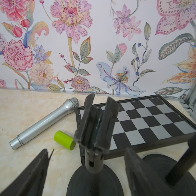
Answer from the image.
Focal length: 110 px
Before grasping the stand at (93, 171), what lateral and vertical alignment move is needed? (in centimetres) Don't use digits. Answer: right: one centimetre; down: five centimetres
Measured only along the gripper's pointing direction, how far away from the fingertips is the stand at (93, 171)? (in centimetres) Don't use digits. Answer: two centimetres
